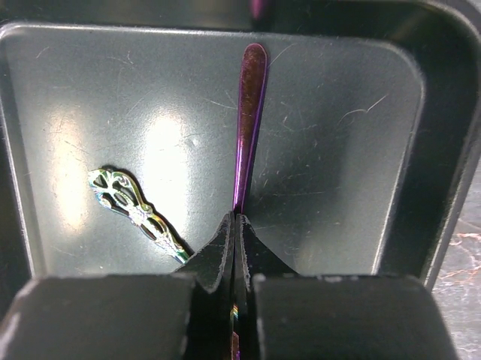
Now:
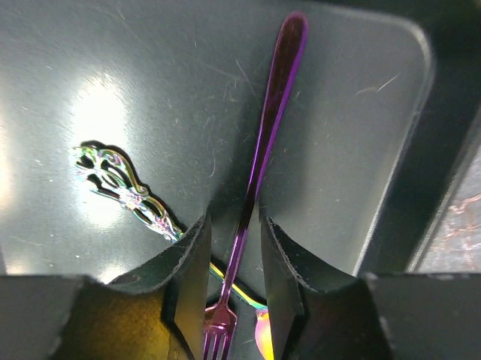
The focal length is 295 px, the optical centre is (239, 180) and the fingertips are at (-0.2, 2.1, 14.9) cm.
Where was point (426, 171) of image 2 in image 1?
[425, 193]
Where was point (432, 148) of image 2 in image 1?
[429, 168]
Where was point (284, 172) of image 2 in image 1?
[279, 194]
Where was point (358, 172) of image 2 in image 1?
[356, 194]
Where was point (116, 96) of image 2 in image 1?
[128, 126]
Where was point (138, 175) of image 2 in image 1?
[144, 195]
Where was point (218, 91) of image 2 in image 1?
[211, 119]
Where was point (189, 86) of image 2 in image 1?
[187, 116]
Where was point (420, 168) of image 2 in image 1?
[420, 190]
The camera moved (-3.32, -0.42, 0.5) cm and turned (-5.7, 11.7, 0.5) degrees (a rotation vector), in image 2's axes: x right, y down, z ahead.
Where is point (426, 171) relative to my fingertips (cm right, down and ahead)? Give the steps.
In image 1: (425, 193)
Lens distortion: small
With the camera's turn undone = (425, 193) rotated by (5.7, -11.7, -0.5) degrees = (350, 162)
Shift in x = 350 - 426 = -76 px
Pixels from centre = 350 - 239 = 111 px
Depth = (focal length × move right - pixels from centre × move ahead) / shift = (295 × (-3.32) - 111 × 0.5) / (-76) = (-979.4 - 55.5) / (-76) = -1034.9 / (-76) = 13.6 cm
Right of the camera ≈ 8.8 cm
Down from the camera ≈ -0.4 cm
From the fingertips = (right, down, depth) - fingertips = (8.8, -0.4, 13.6) - (-0.2, 2.1, 14.9) = (9.0, -2.5, -1.3) cm
If I closed now, would that point be between the fingertips? no
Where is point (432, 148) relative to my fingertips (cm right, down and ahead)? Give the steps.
In image 1: (429, 168)
Lens distortion: small
With the camera's turn undone = (429, 168) rotated by (5.7, -11.7, -0.5) degrees = (354, 140)
Shift in x = 354 - 432 = -78 px
Pixels from centre = 354 - 239 = 115 px
Depth = (focal length × move right - pixels from centre × move ahead) / shift = (295 × (-3.32) - 115 × 0.5) / (-78) = (-979.4 - 57.5) / (-78) = -1036.9 / (-78) = 13.3 cm
Right of the camera = (x - centre x) × depth / focal length = (432 - 239) × 13.3 / 295 = 8.7 cm
Down from the camera = (y - centre y) × depth / focal length = (148 - 180) × 13.3 / 295 = -1.4 cm
From the fingertips = (right, down, depth) - fingertips = (8.7, -1.4, 13.3) - (-0.2, 2.1, 14.9) = (8.9, -3.5, -1.6) cm
If I closed now, would that point be between the fingertips? no
